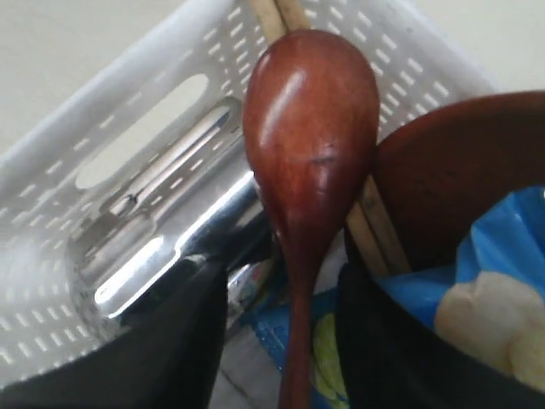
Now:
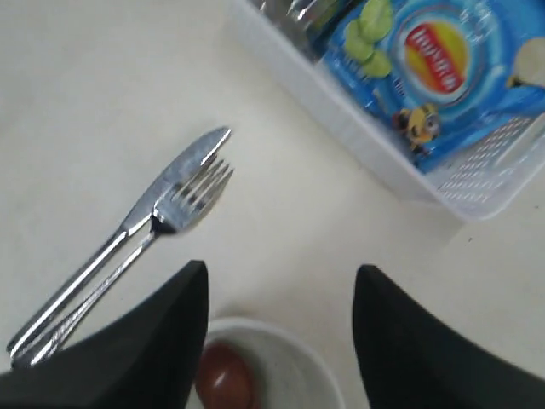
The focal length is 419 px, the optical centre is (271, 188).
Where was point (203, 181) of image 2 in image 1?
out of view
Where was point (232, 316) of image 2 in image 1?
out of view
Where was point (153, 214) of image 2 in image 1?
out of view
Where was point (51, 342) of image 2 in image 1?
out of view
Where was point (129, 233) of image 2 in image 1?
out of view
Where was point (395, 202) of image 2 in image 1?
out of view
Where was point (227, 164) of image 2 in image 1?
out of view
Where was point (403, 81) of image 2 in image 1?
out of view
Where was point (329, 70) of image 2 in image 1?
[264, 353]
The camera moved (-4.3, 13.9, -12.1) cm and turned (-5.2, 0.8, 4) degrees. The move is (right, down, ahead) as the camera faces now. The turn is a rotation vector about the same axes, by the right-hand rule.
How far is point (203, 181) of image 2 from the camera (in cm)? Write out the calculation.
In image 1: out of view, so can't triangulate
Depth by eye ≈ 29.9 cm
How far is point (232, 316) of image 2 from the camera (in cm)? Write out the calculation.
In image 1: out of view, so can't triangulate
Depth by eye ≈ 29.5 cm
